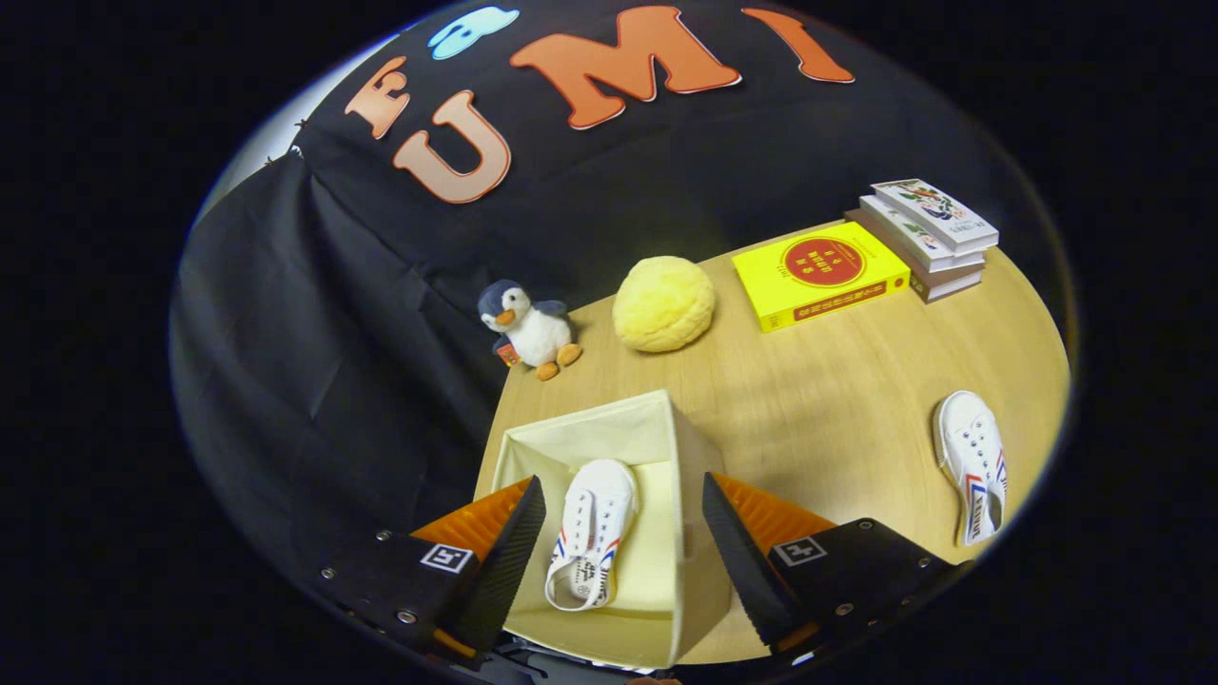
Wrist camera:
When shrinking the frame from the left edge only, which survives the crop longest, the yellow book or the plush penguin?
The yellow book
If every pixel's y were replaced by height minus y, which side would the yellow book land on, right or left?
Right
